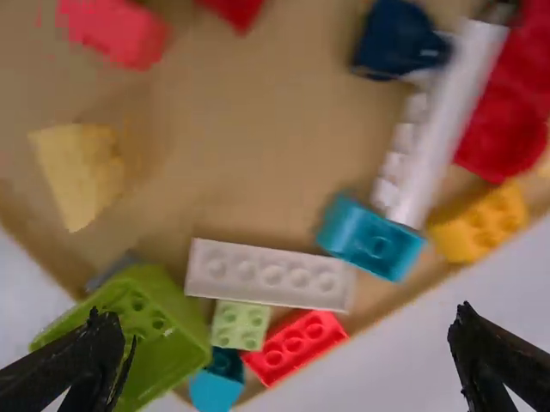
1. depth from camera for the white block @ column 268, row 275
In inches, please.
approximately 7.7 in
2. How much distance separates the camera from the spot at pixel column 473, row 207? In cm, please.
approximately 19.6 cm
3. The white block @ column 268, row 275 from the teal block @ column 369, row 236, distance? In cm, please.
approximately 6.3 cm
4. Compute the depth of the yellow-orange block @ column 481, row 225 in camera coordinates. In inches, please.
approximately 7.8 in
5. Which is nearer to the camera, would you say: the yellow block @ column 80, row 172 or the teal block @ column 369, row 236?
the yellow block
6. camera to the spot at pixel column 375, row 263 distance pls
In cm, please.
approximately 19.6 cm
